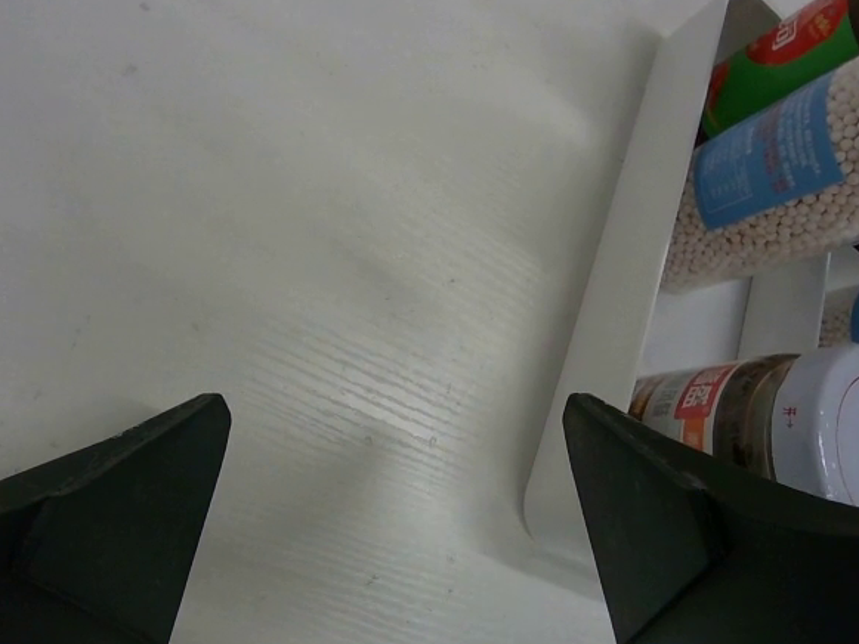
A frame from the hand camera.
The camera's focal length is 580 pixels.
Input: Robot, is the white lid under 0.06 meters from your finger tips?
Output: No.
Input: Forward distance along the gripper's axis, fingertips to the white tray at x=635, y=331 (meters)? Round it.
Output: 0.05
Input: Where is the white tray left-right relative to the gripper fingers, and how far (meters)? Round it.
Output: right: 0.08
